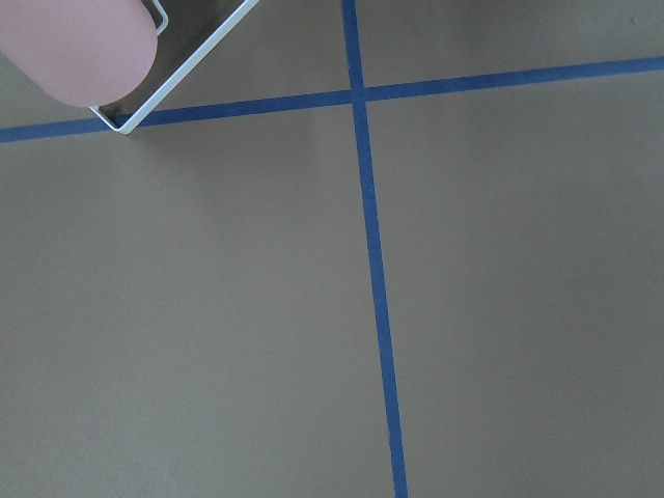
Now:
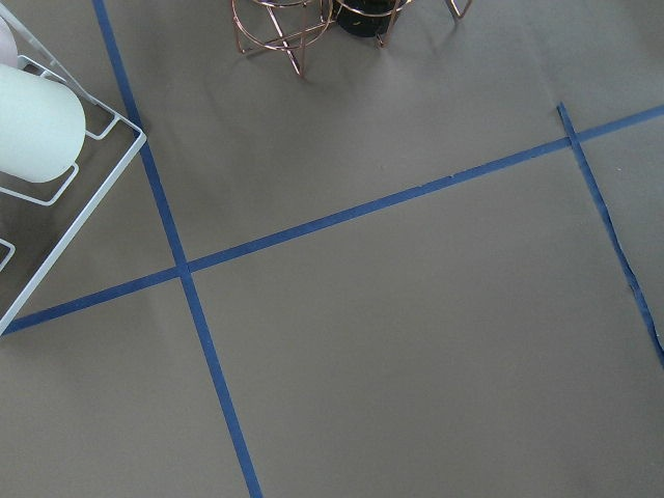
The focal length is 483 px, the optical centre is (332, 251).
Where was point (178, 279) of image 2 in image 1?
[350, 106]
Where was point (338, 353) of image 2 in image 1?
[517, 240]
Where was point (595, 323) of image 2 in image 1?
out of view
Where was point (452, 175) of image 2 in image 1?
out of view
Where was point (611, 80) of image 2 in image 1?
out of view
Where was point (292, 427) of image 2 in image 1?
[442, 311]
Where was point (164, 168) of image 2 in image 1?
out of view
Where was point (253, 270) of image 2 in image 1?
[441, 116]
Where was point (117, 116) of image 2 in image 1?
out of view
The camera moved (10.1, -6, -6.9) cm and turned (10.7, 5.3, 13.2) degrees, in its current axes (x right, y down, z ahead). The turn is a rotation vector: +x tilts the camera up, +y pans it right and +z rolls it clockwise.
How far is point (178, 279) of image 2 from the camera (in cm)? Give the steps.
In image 1: (350, 106)
Lens distortion: small
With the camera's turn undone = (350, 106) rotated by (-10.7, -5.3, -13.2) degrees = (283, 204)
Parallax in x = 283 - 178 = 105 px
Pixels from centre = 283 - 332 = -49 px
Depth = (focal length · move right - pixels from centre · move ahead) / parallax = (483 · 10.1 - (-49) · (-6.9)) / 105 = (4878.3 - 338.1) / 105 = 4540.2 / 105 = 43.2 cm
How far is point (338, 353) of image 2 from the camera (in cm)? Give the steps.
In image 1: (517, 240)
Lens distortion: small
With the camera's turn undone = (517, 240) rotated by (-10.7, -5.3, -13.2) degrees = (472, 293)
Parallax in x = 472 - 338 = 134 px
Pixels from centre = 472 - 332 = 140 px
Depth = (focal length · move right - pixels from centre · move ahead) / parallax = (483 · 10.1 - 140 · (-6.9)) / 134 = (4878.3 - (-966)) / 134 = 5844.3 / 134 = 43.6 cm
